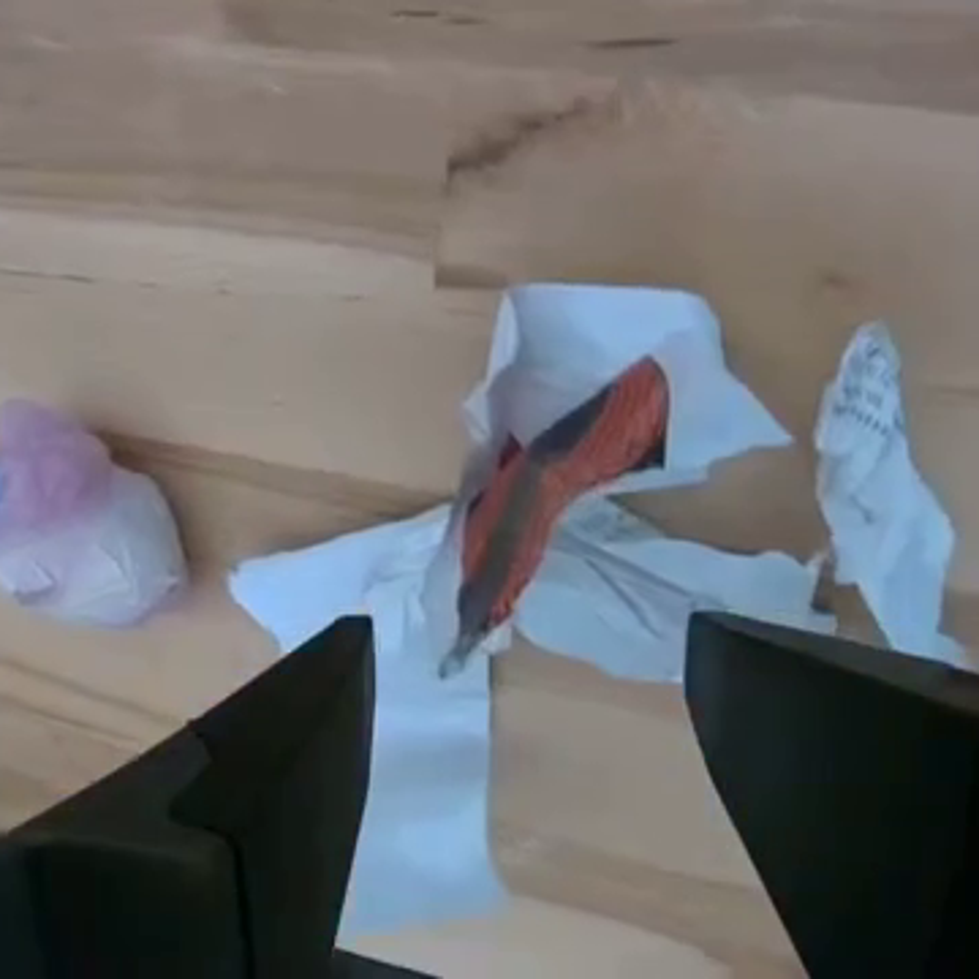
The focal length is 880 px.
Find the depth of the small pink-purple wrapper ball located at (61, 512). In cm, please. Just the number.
18.7
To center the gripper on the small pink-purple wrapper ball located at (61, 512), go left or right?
left
